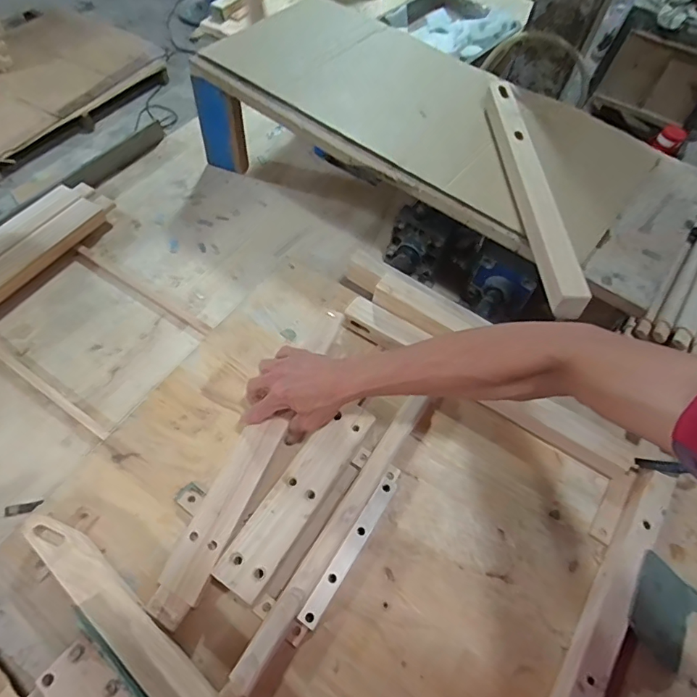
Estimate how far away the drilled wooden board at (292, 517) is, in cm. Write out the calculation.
Endpoints: (359, 407), (230, 592)
Physical size ≈ 26.8 cm
Size in pixels = √((359 - 230)² + (592 - 407)²) = 226 px
Focal length ≈ 470 px
Depth = focal length × physical size / size in pixels = 470 × 26.8 / 226 = 55.7 cm
